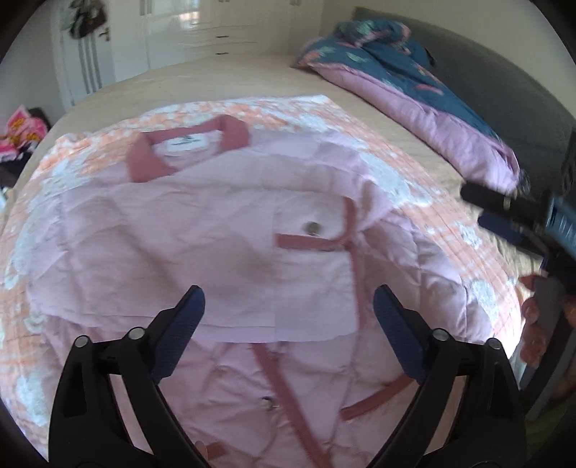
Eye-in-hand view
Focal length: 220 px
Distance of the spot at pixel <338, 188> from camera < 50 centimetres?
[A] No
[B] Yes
B
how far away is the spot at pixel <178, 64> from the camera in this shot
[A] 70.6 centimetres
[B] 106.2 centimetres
B
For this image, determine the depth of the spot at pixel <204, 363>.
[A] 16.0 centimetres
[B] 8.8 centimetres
A
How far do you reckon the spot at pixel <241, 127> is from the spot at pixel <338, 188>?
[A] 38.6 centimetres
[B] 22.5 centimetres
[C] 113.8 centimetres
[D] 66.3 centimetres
B
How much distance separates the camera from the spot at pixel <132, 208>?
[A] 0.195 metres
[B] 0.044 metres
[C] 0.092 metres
A
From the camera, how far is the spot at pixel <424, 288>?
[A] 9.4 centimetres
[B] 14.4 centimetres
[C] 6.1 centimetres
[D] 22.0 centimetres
D
